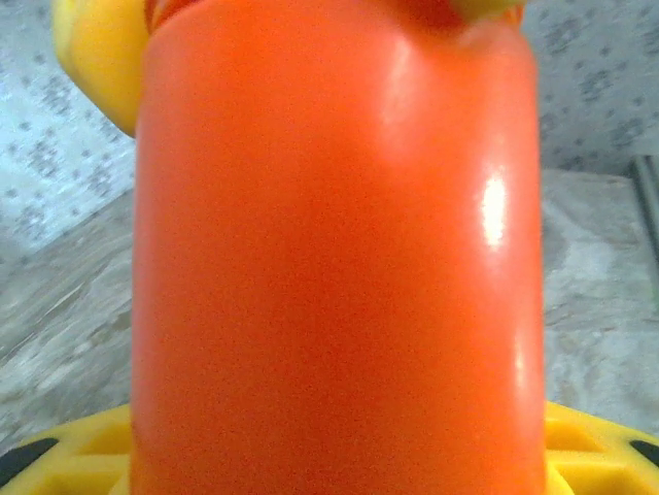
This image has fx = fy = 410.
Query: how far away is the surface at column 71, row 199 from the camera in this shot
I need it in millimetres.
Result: 579 mm
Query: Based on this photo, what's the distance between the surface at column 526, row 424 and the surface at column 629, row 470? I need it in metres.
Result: 0.020 m
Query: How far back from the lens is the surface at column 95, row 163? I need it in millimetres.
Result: 604 mm
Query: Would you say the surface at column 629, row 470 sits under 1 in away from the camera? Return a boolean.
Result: false
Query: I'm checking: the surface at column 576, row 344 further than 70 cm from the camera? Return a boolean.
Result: false
